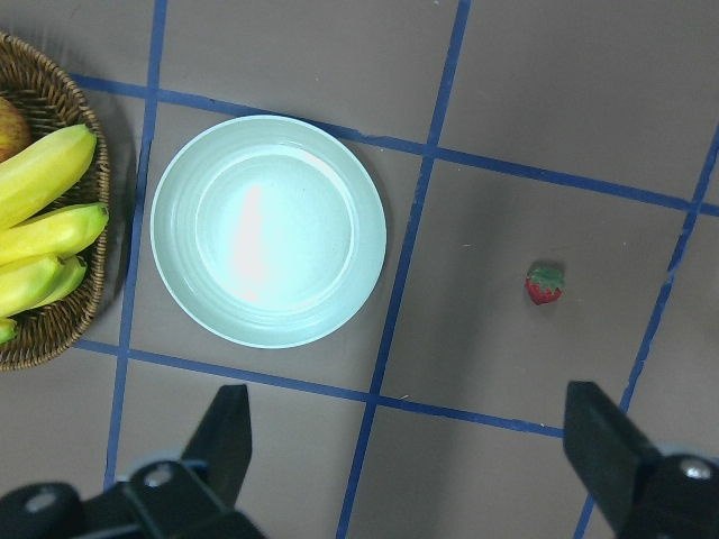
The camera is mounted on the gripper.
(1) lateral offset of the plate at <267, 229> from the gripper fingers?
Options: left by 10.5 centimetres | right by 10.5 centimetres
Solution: left by 10.5 centimetres
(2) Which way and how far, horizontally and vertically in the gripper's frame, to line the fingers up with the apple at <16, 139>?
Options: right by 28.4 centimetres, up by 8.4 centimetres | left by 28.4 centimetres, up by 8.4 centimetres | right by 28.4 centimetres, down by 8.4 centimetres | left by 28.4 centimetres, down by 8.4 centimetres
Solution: left by 28.4 centimetres, up by 8.4 centimetres
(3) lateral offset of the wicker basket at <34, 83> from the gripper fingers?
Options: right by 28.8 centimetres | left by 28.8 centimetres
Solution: left by 28.8 centimetres
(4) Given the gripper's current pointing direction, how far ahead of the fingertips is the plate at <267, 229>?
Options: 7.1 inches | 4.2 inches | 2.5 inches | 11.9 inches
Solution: 11.9 inches
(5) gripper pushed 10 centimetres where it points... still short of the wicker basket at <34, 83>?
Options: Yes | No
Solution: Yes
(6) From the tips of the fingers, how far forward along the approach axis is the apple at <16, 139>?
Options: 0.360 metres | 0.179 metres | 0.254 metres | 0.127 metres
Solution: 0.254 metres
